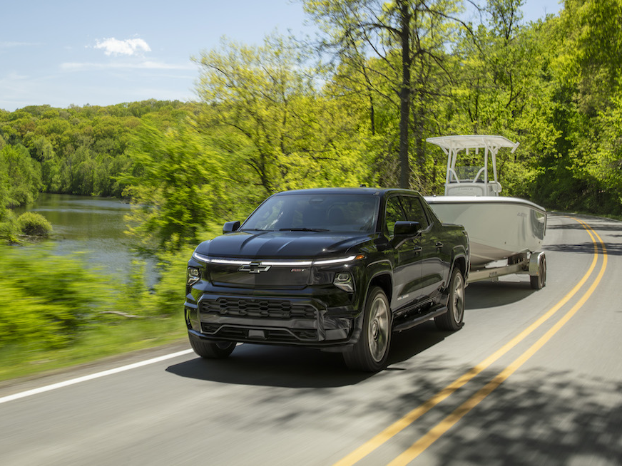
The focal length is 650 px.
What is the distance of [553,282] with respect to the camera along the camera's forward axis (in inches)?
554

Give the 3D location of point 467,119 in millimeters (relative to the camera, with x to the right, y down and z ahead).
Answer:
(8322, -6047, 34604)

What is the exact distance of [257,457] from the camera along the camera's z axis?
411 centimetres

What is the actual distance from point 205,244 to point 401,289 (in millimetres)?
2148

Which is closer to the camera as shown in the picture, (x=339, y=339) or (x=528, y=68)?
(x=339, y=339)

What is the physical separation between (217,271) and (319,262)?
100 cm

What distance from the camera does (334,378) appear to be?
6146 millimetres

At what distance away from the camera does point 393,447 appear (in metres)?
4.33

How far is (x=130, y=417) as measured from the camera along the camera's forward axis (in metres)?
4.93

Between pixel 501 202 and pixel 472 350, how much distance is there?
470 centimetres

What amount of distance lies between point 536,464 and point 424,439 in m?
0.76

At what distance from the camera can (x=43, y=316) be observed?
7403 millimetres

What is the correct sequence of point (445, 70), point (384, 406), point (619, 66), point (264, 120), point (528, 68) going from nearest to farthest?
1. point (384, 406)
2. point (264, 120)
3. point (445, 70)
4. point (619, 66)
5. point (528, 68)

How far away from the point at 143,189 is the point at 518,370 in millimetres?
8385

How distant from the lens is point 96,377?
6.11 m

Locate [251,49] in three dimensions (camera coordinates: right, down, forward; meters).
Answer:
(-1.62, -4.98, 17.74)

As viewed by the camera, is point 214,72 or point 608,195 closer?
point 214,72

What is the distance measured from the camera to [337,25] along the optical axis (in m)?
21.7

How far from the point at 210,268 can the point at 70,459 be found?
8.15ft

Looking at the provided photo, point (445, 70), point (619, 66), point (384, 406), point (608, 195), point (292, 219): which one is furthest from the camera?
point (608, 195)

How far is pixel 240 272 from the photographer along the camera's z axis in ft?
19.9

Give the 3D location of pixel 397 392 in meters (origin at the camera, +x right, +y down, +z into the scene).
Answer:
(0.76, 1.39, 5.69)

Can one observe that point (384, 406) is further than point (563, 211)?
No
